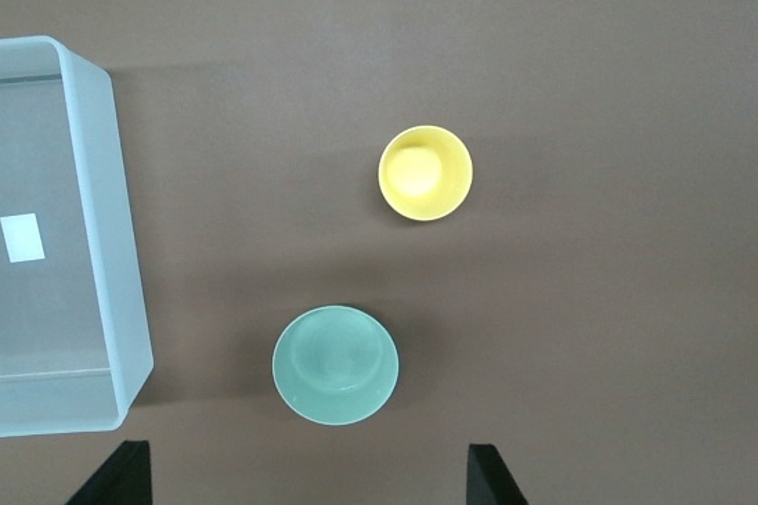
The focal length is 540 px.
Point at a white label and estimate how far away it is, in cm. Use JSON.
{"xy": [20, 228], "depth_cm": 52.5}
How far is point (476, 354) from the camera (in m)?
0.555
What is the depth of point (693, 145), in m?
0.515
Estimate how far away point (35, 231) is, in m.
0.526
